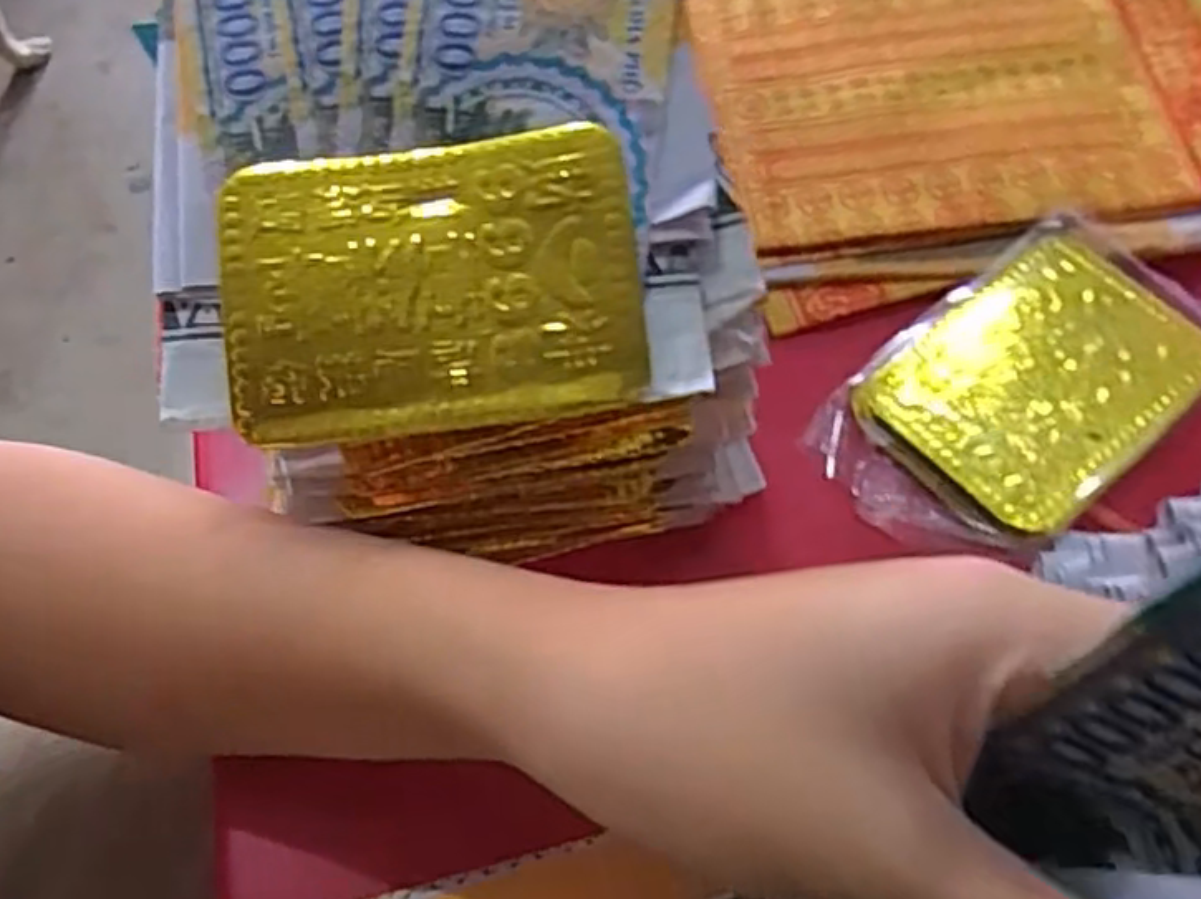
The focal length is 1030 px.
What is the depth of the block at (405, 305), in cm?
23.2
